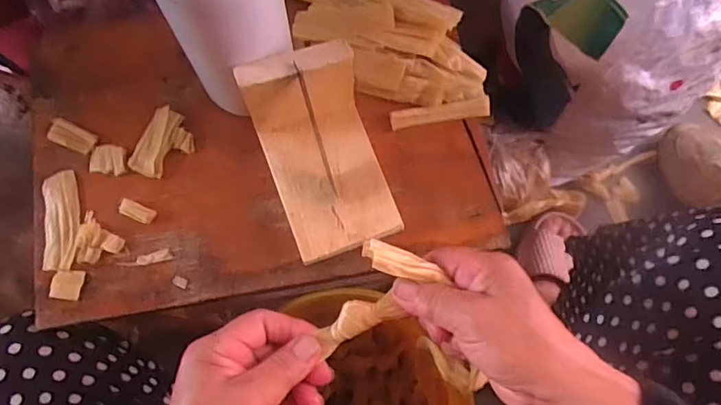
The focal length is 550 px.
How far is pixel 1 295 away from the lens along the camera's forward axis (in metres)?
0.547

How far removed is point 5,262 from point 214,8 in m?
0.415

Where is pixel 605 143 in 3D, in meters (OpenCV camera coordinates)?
(0.356, -0.086, 0.792)

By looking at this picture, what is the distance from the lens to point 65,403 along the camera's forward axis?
1.203 ft

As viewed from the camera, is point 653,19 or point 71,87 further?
point 653,19

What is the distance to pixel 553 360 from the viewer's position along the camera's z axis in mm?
282

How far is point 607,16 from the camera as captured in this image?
55.4cm

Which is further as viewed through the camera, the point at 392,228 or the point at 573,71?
the point at 573,71

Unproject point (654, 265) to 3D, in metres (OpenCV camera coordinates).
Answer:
(0.218, 0.047, 0.406)

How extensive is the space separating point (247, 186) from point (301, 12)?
0.149 metres

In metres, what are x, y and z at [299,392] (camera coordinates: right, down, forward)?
(-0.036, 0.113, 0.322)

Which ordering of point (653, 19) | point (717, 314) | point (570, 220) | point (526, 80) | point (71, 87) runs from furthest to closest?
point (570, 220)
point (526, 80)
point (653, 19)
point (71, 87)
point (717, 314)

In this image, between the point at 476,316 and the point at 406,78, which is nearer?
the point at 476,316

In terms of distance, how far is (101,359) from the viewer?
40.1 centimetres

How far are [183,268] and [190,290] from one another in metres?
0.018

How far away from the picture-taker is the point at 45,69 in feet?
1.478

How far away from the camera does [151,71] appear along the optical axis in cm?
45.9

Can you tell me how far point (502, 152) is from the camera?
2.622 ft

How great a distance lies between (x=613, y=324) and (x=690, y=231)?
0.089 m

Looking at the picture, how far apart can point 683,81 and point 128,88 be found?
0.641 meters

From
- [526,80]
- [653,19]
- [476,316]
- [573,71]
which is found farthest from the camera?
[526,80]

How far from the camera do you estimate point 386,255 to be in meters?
0.320

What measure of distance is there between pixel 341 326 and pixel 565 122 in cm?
55.8
